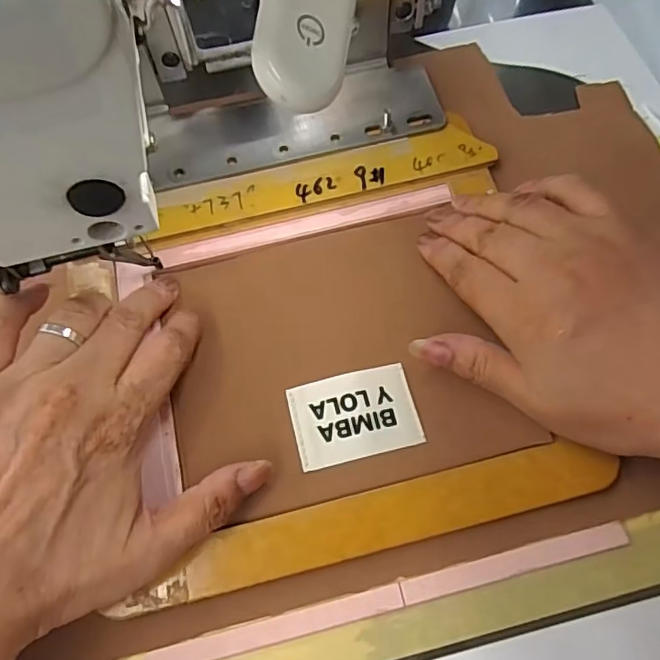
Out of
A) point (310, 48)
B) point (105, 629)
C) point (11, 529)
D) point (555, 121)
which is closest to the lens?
point (310, 48)

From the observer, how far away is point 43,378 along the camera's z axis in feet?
0.72

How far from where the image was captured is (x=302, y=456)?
260 millimetres

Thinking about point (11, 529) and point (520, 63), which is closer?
point (11, 529)

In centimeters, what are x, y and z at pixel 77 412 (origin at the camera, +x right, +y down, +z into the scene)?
(-10.0, 3.3, 21.9)

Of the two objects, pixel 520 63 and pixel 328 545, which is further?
pixel 520 63

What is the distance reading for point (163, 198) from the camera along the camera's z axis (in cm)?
30.3

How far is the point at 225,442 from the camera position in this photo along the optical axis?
267 mm

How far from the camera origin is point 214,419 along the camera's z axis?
27.1 centimetres

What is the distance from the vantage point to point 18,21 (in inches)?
4.93

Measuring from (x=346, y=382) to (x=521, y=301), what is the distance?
0.09 m

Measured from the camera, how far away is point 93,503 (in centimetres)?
21.7

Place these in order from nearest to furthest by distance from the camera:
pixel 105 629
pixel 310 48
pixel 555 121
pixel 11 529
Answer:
pixel 310 48
pixel 11 529
pixel 105 629
pixel 555 121

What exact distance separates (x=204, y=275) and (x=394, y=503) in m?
0.15

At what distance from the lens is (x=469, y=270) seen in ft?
0.85

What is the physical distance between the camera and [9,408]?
8.47 inches

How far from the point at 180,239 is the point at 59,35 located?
17.3 centimetres

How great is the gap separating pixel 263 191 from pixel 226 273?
5.0 centimetres

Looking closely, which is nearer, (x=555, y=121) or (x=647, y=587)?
(x=647, y=587)

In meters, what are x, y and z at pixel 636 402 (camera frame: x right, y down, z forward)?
(0.119, 0.028, 0.215)

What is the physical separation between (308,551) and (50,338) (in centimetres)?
14.1

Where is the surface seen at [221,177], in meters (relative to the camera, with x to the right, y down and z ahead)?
(-0.061, -0.085, 0.309)

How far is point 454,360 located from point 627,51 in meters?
0.25
